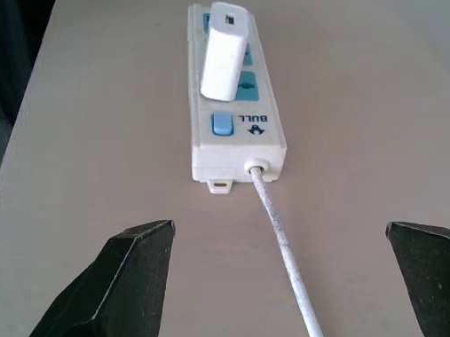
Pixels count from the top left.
### Determine the physical width of the charger. Give it in cm.
Best guess: 2.3 centimetres.

### From the image, estimate how long the charger really is. Give it in cm.
around 6.0 centimetres

### distance from camera to the charger? Give it in cm.
21.3 centimetres.

### Not the pixel distance, the real one: how far is the strip from the charger? Give it in cm.
Close to 4.5 centimetres.

